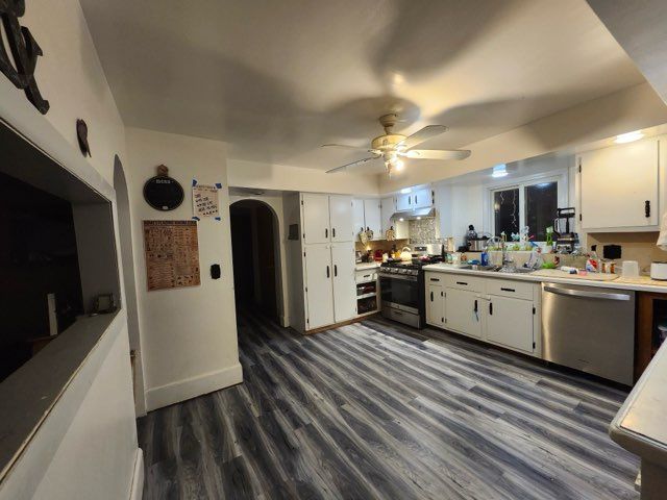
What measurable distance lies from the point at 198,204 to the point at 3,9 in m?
2.07

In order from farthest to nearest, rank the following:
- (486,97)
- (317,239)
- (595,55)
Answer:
(317,239)
(486,97)
(595,55)

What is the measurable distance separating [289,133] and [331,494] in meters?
2.68

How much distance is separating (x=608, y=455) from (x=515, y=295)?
1.49 m

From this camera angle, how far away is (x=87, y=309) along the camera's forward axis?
1.29 m

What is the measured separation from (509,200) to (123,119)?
4358mm

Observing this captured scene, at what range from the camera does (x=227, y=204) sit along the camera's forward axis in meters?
2.65

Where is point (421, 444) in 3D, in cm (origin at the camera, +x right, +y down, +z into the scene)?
(58, 129, 182)

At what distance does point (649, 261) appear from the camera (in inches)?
98.2

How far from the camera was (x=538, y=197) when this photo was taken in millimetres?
3453

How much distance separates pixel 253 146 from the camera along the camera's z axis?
2863 millimetres

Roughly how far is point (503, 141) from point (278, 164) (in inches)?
100

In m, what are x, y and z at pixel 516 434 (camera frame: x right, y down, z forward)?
(1.24, 1.25, 1.86)

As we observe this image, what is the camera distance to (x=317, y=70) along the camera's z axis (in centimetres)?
164

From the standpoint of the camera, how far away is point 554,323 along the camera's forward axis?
263 centimetres

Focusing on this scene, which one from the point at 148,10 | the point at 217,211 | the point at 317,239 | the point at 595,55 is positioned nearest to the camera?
the point at 148,10

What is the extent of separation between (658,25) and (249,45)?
1.70 m

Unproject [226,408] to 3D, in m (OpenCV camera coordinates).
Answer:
(-0.90, 1.34, 2.31)

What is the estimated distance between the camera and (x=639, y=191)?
2.29 meters

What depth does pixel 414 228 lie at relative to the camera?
4.72m

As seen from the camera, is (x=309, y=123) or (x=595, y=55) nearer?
(x=595, y=55)

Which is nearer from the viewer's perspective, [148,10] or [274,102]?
[148,10]

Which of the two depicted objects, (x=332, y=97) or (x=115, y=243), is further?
(x=332, y=97)
